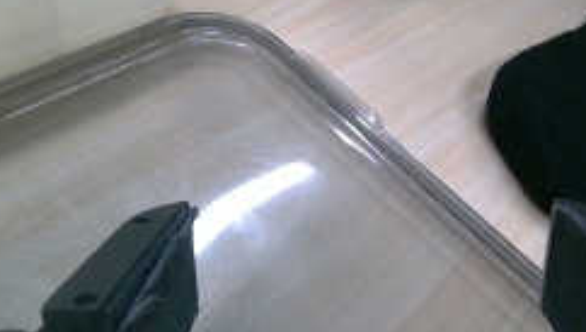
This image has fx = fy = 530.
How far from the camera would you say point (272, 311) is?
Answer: 14.1 centimetres
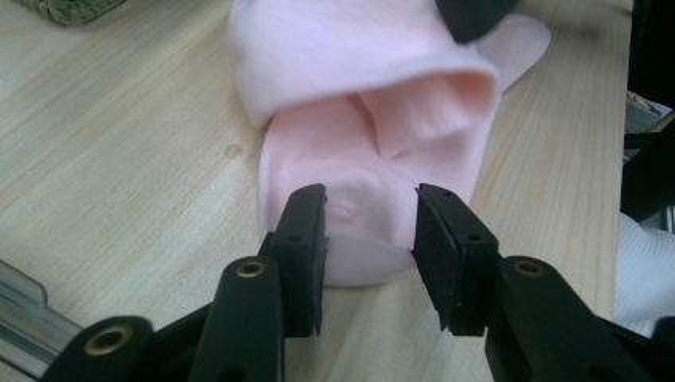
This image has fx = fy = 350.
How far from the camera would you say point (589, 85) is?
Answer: 19.2 centimetres
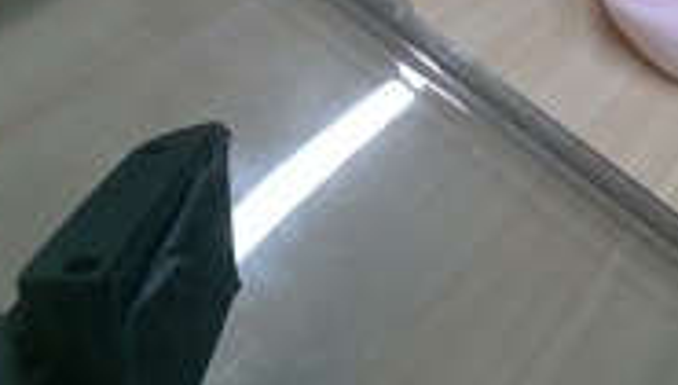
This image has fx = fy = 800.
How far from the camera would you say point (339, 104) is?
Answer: 18.0 centimetres
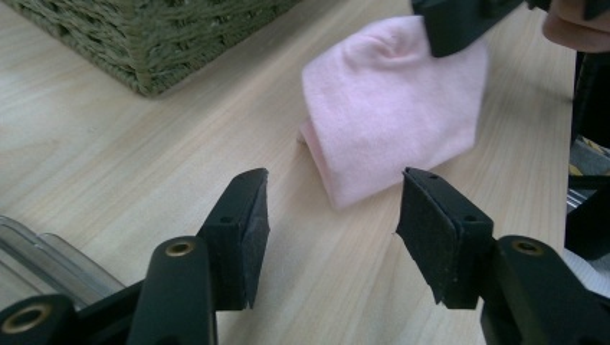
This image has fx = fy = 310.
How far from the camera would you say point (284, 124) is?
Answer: 17.4 centimetres
